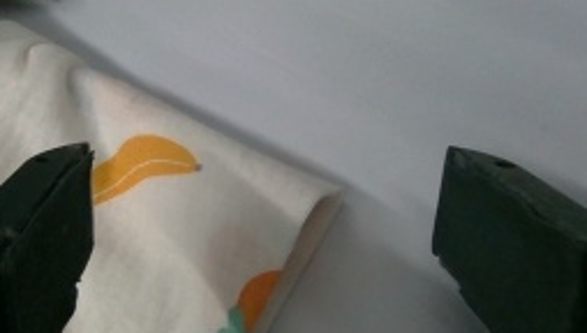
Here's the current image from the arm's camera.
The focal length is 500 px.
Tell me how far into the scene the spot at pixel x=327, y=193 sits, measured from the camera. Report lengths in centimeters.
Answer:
I'd estimate 12 centimeters.
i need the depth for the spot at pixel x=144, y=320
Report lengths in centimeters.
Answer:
I'd estimate 12 centimeters.
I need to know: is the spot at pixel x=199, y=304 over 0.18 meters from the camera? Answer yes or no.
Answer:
no
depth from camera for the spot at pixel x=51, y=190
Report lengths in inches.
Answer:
The spot at pixel x=51, y=190 sits about 3 inches away.
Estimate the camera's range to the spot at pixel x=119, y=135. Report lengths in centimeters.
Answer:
About 14 centimeters from the camera.
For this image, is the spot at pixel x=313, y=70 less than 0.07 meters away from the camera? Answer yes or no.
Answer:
no
